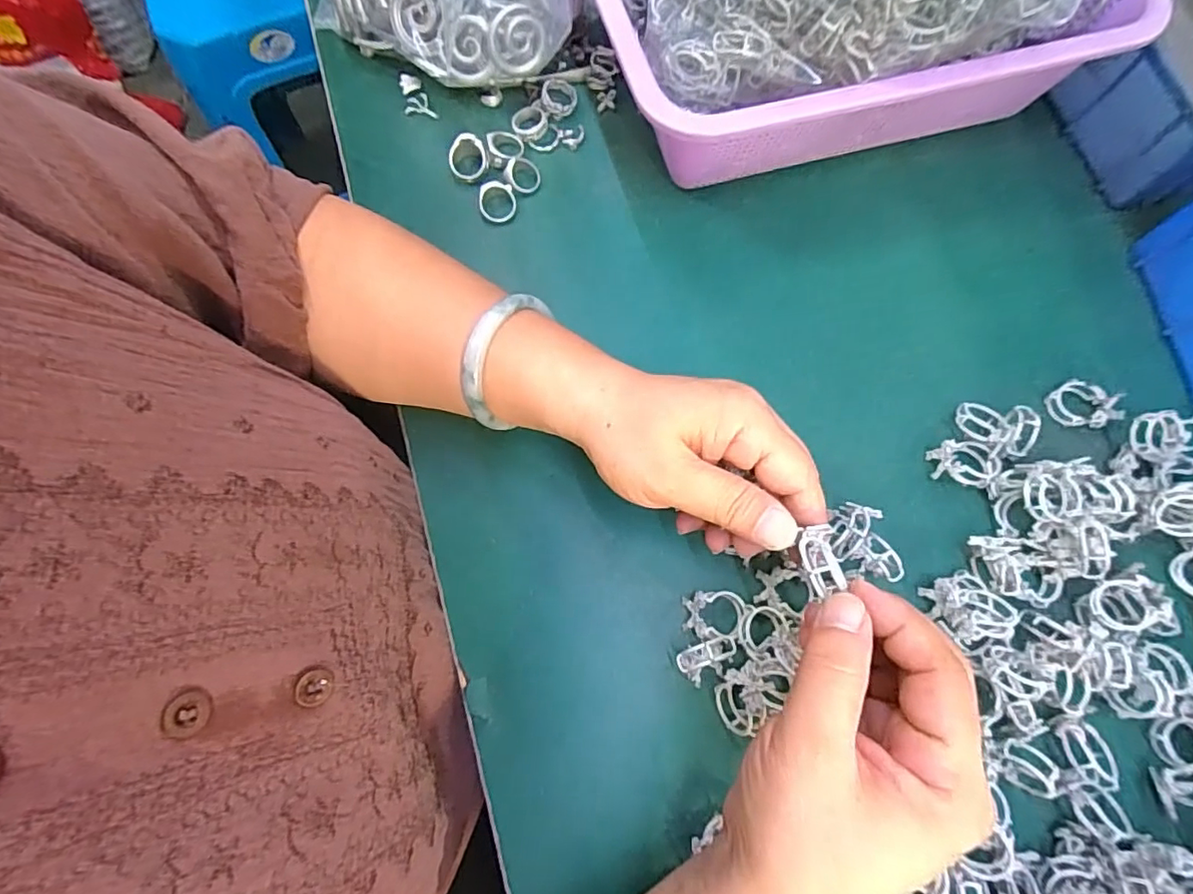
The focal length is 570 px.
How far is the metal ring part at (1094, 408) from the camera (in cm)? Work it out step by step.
Edge pixels: (1044, 404), (1123, 409)
True size ≈ 4.5 cm
Size in the image = √((1123 − 1044)² + (409 − 404)²) = 79 px
Distance = focal length × true size ÷ size in the image = 570 × 4.5 ÷ 79 = 32.5 cm
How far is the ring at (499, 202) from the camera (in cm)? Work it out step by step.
Edge pixels: (496, 179), (496, 225)
True size ≈ 2.9 cm
Size in the image = 225 − 179 = 46 px
Distance = focal length × true size ÷ size in the image = 570 × 2.9 ÷ 46 = 35.9 cm
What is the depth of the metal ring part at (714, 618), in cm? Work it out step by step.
Edge pixels: (683, 605), (746, 605)
True size ≈ 3.2 cm
Size in the image = 746 − 683 = 63 px
Distance = focal length × true size ÷ size in the image = 570 × 3.2 ÷ 63 = 29.0 cm
